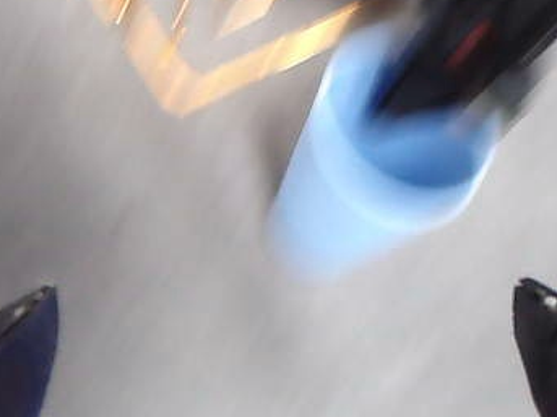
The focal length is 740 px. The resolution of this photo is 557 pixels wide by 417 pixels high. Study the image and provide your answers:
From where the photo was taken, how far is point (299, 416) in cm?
36.8

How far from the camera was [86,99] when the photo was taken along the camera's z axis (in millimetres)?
418

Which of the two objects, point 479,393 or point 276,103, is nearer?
point 479,393

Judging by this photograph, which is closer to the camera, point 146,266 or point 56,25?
point 146,266

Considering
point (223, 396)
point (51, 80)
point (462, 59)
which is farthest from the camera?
point (51, 80)

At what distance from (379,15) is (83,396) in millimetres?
294

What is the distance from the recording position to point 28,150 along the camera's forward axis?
39.9 centimetres

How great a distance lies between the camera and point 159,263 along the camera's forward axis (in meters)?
0.39

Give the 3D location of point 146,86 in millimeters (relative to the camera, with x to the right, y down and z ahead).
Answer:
(-77, -71, 427)

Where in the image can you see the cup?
(380, 176)

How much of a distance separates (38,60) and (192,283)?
16.0 centimetres

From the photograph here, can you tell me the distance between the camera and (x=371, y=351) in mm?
387

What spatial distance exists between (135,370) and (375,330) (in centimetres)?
12.4

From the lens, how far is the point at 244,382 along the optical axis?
37.0cm

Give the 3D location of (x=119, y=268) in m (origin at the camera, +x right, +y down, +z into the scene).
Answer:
(-0.081, 0.031, 0.382)

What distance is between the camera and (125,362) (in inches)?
14.32

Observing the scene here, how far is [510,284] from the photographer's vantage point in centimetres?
41.7

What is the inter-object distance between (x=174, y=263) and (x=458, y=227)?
0.536 feet
